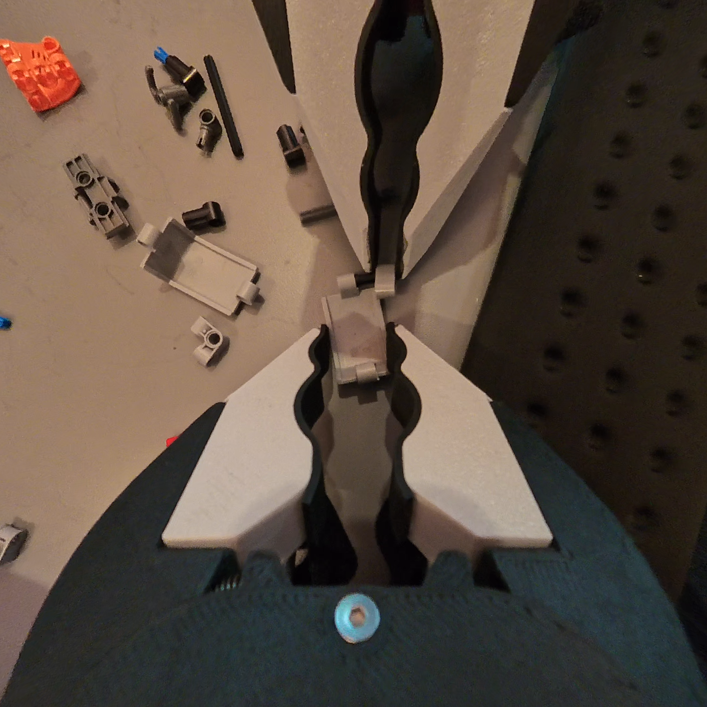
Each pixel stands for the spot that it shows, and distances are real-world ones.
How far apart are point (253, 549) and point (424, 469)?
0.118 ft

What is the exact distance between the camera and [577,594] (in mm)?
53

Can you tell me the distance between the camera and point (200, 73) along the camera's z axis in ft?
0.558

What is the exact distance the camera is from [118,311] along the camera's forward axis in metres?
0.158

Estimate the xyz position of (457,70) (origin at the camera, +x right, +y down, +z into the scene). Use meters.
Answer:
(0.027, -0.074, 0.098)

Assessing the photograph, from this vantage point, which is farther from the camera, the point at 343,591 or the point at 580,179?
the point at 580,179

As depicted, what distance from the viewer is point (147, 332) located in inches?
6.18

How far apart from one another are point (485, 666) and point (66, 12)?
0.277 m

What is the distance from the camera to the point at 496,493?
6.9cm

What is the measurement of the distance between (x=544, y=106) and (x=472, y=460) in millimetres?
171

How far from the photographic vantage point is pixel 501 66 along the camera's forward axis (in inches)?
3.74

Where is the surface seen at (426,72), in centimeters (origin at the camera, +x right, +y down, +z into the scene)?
(3.3, -12.6, 16.8)

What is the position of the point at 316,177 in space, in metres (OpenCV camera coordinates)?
(-0.016, -0.077, 0.164)

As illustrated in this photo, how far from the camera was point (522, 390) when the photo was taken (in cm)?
13.0

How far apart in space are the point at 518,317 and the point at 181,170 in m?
0.156

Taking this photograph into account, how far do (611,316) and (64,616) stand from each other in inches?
6.60

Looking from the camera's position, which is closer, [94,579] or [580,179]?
[94,579]

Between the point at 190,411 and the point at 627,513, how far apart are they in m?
0.172

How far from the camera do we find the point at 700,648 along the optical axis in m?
0.159

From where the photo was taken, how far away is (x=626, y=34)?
5.69 inches
